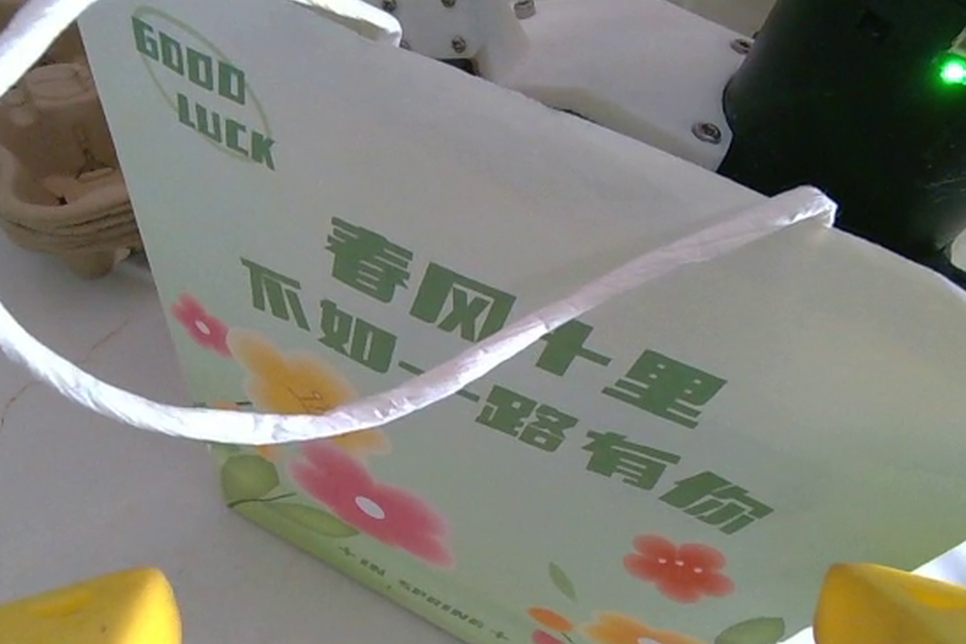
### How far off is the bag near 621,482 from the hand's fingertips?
0.071 m.

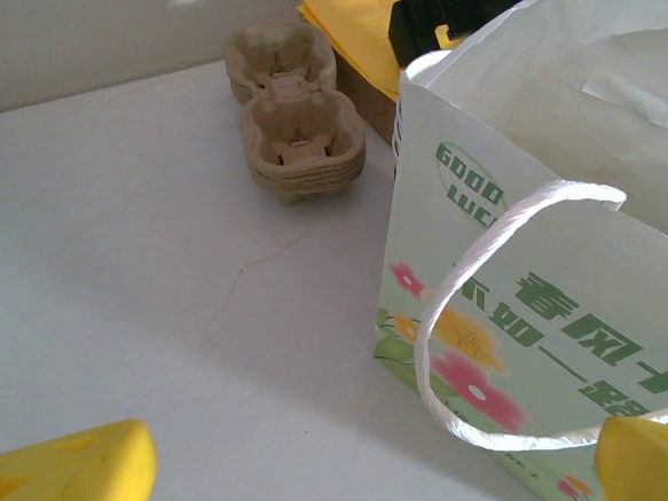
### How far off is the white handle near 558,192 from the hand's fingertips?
0.065 m.

